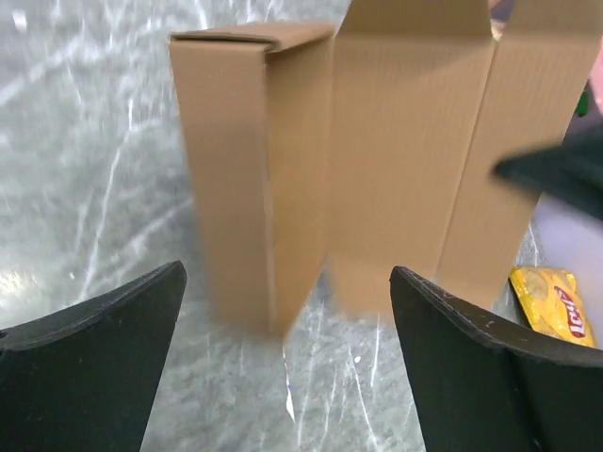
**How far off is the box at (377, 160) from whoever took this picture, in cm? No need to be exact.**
25

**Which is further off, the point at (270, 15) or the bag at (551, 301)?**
bag at (551, 301)

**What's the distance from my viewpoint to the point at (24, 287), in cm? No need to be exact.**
23

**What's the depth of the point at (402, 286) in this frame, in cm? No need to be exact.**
13

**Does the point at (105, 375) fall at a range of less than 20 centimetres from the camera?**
yes

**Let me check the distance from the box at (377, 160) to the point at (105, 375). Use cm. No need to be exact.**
20

